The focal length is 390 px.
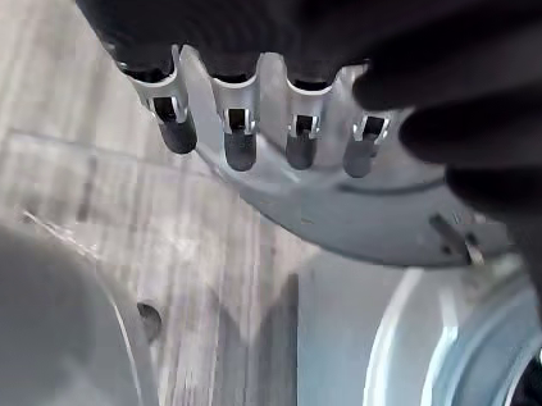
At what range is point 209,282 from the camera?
595mm

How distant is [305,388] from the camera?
0.58 meters

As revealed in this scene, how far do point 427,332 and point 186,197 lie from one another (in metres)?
0.41

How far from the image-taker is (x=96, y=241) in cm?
56.5

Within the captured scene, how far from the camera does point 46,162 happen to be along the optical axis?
581mm

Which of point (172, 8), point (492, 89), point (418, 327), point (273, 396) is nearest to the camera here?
point (492, 89)

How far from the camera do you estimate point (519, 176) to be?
0.08m

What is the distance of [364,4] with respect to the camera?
0.06 metres

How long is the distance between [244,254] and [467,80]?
580 mm

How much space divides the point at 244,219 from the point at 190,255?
0.10 metres

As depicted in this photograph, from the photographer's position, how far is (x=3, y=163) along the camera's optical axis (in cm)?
56.3

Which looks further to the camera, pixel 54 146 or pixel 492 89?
pixel 54 146

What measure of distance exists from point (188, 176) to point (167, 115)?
0.50 m

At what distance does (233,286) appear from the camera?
0.60 meters

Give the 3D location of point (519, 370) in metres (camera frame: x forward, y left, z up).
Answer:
(0.300, -0.207, -0.140)

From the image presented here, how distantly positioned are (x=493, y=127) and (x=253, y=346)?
0.57m

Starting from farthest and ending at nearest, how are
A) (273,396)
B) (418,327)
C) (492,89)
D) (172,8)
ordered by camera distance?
1. (273,396)
2. (418,327)
3. (172,8)
4. (492,89)

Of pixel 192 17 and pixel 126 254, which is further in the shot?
pixel 126 254

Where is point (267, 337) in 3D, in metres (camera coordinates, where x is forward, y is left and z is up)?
(0.592, 0.005, -0.207)

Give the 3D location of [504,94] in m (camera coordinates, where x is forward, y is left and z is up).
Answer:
(0.061, -0.038, 0.018)

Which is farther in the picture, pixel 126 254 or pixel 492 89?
pixel 126 254

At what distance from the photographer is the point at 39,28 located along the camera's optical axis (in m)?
0.64

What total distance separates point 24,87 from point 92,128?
10.4cm
